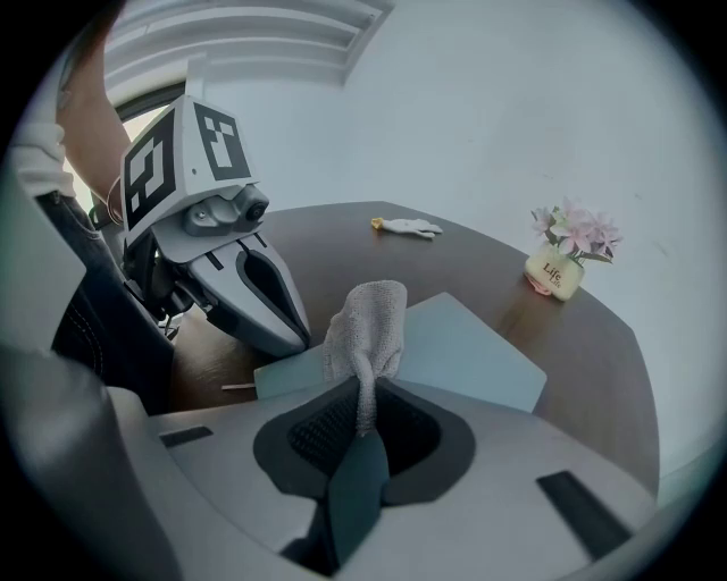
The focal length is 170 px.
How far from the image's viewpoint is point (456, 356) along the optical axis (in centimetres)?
14.0

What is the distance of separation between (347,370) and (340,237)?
0.345 metres

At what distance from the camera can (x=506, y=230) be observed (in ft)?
1.585

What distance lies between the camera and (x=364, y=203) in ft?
2.723

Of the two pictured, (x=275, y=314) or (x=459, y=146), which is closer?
(x=275, y=314)

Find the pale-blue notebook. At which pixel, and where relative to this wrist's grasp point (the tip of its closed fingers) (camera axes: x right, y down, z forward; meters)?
(467, 347), offset (0.103, 0.000, 0.041)

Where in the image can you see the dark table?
(598, 347)

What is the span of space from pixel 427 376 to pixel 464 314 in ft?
0.308

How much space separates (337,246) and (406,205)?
0.639m

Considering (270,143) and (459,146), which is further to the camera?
(270,143)

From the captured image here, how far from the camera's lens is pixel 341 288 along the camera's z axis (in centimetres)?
23.5

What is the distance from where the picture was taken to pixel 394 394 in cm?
8.0

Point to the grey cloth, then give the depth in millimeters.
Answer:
(366, 323), 125 millimeters

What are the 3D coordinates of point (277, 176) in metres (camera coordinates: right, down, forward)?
(-0.517, -0.671, 0.821)

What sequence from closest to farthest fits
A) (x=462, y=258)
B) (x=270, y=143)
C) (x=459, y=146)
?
(x=462, y=258) → (x=459, y=146) → (x=270, y=143)

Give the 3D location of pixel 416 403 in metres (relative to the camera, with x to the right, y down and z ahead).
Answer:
(0.022, 0.051, 0.069)

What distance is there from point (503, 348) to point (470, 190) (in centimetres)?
64.6

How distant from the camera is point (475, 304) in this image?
22.1 centimetres

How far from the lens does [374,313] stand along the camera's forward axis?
0.128 metres

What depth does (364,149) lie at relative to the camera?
92.3 centimetres
